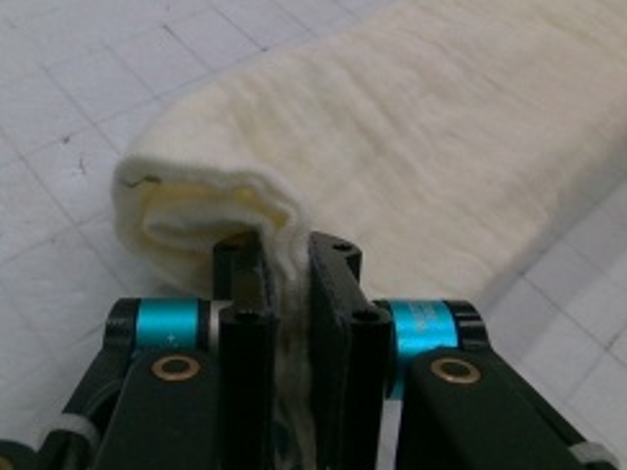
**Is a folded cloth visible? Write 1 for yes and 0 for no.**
1

